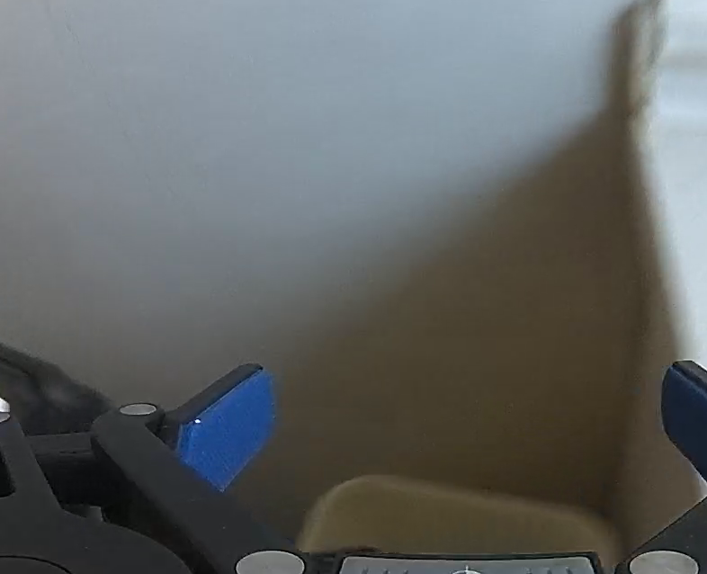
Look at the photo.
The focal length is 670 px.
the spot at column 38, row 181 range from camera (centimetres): 44.3
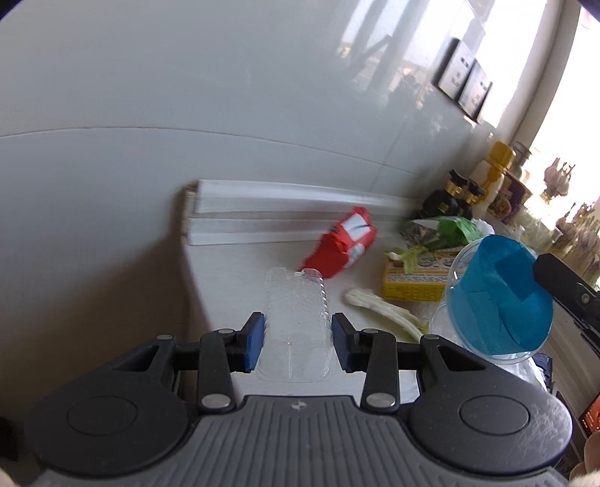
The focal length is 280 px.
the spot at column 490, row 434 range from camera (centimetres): 4.1
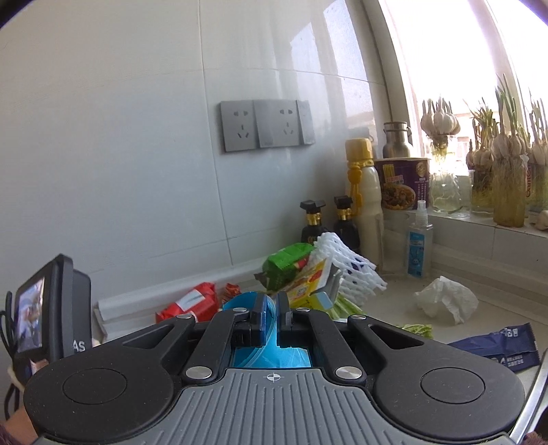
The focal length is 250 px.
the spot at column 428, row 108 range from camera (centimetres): 38.2
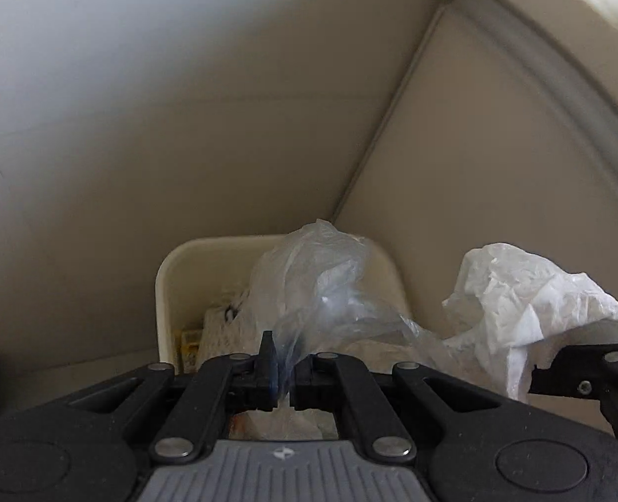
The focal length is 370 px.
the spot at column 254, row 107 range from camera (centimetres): 25.9
